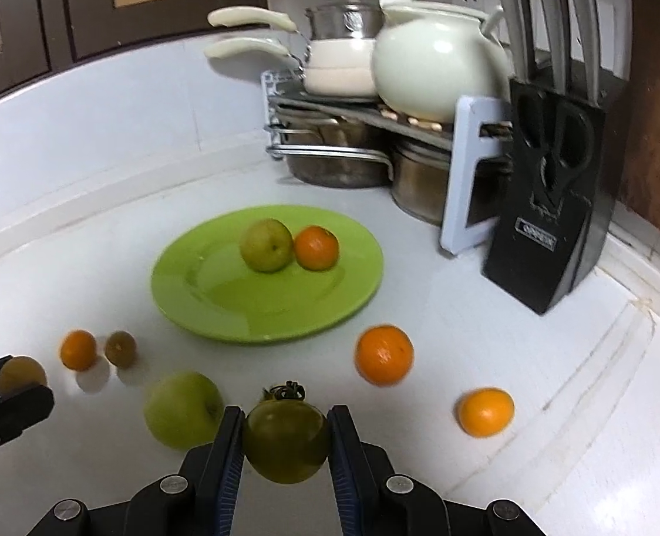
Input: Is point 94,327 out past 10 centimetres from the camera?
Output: yes
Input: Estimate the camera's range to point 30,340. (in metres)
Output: 0.265
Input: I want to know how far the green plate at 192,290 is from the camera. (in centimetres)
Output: 31.3
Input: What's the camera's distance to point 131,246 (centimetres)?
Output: 40.6
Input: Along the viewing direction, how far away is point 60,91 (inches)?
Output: 15.2
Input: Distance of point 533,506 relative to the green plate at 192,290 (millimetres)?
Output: 320
